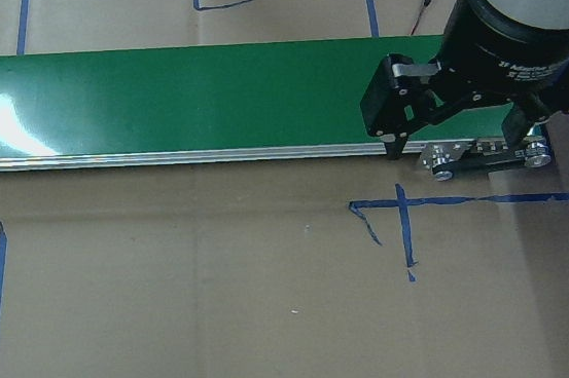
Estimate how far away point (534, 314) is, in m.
0.81
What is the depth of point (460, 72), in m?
0.44
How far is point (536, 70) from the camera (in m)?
0.41
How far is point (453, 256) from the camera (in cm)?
84.3
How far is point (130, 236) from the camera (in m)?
0.87
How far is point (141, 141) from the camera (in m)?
0.85
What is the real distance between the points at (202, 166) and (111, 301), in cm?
20.7
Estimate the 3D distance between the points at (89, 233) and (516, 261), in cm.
50.6
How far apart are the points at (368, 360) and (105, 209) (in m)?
0.36
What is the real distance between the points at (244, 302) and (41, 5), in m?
0.53
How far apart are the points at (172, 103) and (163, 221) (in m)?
0.14
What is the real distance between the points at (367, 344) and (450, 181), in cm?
23.2
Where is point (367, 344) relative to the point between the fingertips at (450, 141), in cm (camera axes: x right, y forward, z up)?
0.1, 25.4, -20.0
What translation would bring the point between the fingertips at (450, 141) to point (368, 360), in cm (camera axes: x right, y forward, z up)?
0.1, 24.7, -21.6
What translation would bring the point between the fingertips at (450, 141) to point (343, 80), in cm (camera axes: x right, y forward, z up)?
-1.2, 32.0, 11.0
